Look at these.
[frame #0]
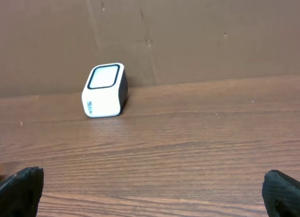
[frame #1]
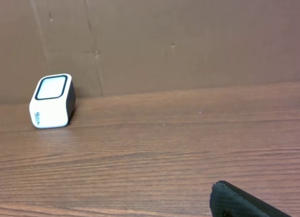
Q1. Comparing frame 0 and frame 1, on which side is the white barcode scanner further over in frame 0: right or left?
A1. right

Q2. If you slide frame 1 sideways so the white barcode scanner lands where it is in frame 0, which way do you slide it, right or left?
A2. right

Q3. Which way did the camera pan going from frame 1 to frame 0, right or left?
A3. left

